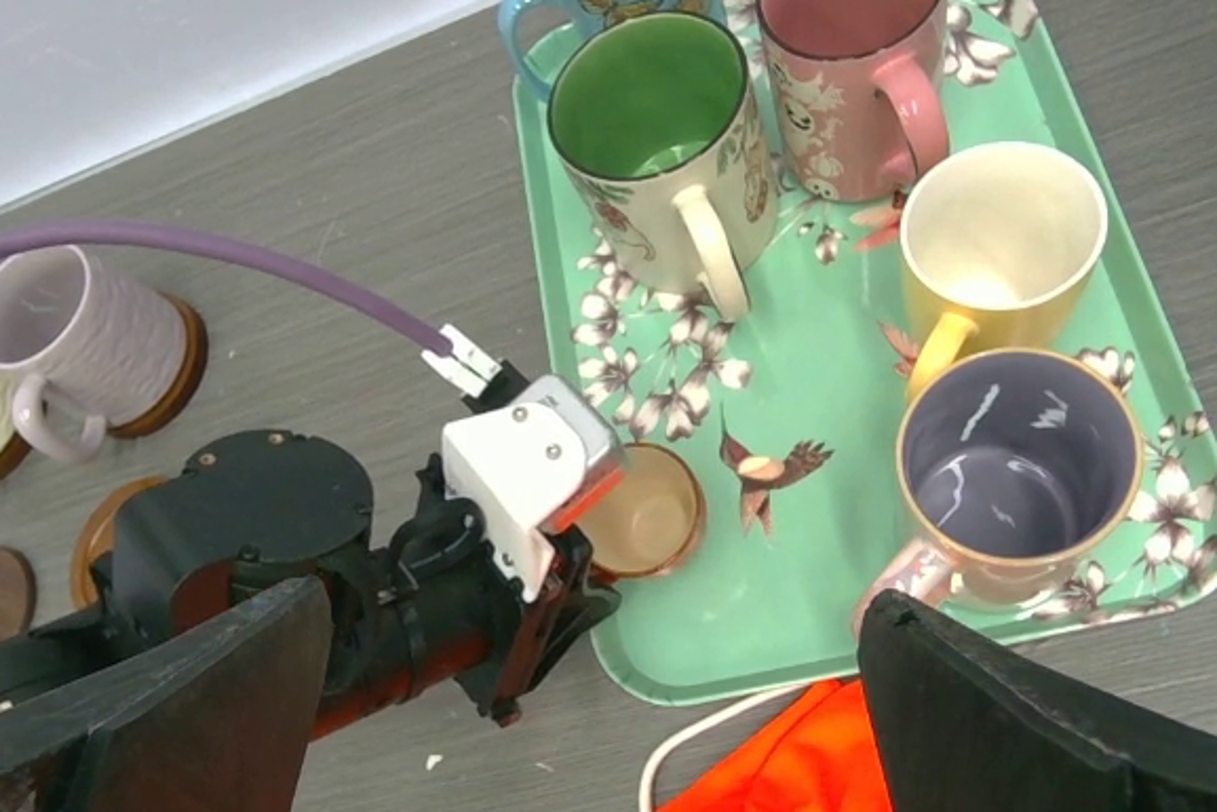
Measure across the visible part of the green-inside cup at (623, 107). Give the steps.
True size ≈ 10.2 cm
Endpoints: (553, 143), (741, 48)
Size in pixels = √((741 − 553)² + (143 − 48)²) = 211 px
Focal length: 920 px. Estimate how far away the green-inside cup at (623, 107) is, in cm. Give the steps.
Distance = focal length × true size ÷ size in pixels = 920 × 10.2 ÷ 211 = 44.5 cm
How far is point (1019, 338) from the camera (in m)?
0.394
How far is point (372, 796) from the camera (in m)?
0.504
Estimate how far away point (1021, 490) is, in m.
0.437
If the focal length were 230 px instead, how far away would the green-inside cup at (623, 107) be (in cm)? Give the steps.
Distance = focal length × true size ÷ size in pixels = 230 × 10.2 ÷ 211 = 11.1 cm
